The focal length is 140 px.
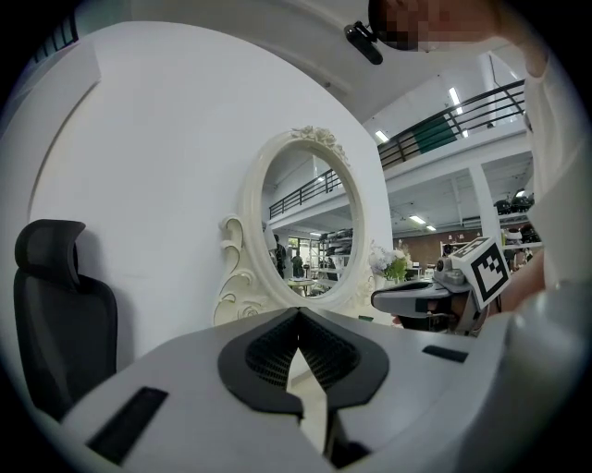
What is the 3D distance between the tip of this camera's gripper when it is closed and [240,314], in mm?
250

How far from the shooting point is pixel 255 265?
31.9 centimetres

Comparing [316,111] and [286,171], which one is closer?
[286,171]

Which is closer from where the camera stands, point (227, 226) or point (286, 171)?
point (227, 226)

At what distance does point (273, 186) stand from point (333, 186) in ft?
1.037

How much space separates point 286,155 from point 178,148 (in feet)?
1.076

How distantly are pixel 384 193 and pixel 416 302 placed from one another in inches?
38.13

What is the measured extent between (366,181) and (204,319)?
93.1 centimetres

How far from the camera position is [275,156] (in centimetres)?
38.0

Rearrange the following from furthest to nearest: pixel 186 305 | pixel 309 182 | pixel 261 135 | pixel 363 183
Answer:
pixel 363 183 > pixel 309 182 > pixel 261 135 > pixel 186 305

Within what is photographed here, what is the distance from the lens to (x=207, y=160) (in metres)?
0.311

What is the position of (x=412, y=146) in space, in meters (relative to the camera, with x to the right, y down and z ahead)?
(2.559, -1.978, 2.221)

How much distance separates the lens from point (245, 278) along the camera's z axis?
12.05 inches

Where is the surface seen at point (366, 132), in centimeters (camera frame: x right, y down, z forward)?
(58.9, -86.3, 93.0)

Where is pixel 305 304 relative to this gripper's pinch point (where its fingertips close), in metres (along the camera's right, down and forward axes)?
(0.020, 0.144, 0.265)

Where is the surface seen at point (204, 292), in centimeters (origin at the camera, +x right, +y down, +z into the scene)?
(-20.8, 13.0, 27.4)

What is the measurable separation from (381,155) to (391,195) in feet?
3.540

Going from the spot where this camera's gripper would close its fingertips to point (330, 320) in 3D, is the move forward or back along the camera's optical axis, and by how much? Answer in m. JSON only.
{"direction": "back", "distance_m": 0.028}

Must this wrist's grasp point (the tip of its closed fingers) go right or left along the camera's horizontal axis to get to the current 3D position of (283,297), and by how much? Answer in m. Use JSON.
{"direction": "left", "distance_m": 0.040}

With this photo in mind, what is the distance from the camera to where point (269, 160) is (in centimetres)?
36.7

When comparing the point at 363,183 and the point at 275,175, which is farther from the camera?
the point at 363,183

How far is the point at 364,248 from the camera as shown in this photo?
1.874 feet

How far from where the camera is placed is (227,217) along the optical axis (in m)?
0.299

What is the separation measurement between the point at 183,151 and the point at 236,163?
15.1 centimetres

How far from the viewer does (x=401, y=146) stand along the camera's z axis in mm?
2435

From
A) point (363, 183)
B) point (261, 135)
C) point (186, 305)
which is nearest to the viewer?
point (186, 305)

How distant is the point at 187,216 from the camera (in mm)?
277
